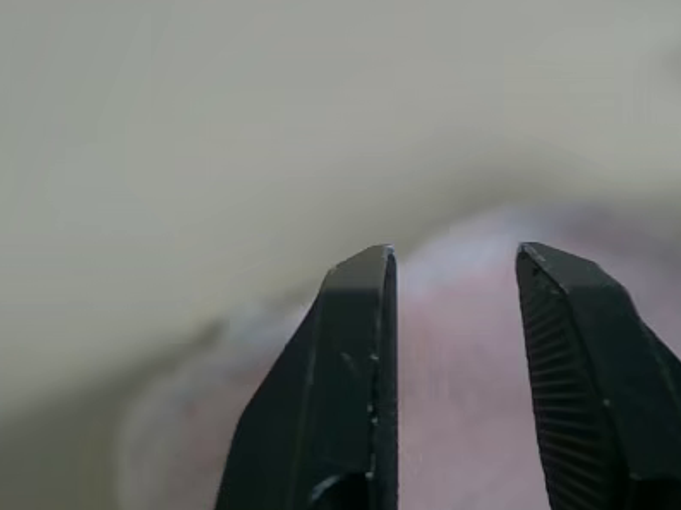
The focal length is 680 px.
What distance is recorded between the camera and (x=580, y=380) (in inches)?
2.67

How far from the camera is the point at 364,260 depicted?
0.094 metres

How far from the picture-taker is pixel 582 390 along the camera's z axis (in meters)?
0.067

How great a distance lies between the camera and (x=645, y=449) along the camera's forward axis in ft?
0.195

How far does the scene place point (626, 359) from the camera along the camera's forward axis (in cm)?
6.7

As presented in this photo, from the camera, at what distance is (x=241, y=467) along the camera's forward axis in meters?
0.064

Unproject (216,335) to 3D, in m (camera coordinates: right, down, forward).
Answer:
(-0.036, 0.023, 0.202)

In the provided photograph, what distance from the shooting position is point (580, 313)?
73 millimetres

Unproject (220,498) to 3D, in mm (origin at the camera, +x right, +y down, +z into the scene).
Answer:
(-10, 21, 62)

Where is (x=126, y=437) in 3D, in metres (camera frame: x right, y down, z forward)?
(-0.054, 0.046, 0.179)

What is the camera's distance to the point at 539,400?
0.271 feet

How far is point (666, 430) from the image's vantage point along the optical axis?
0.200ft
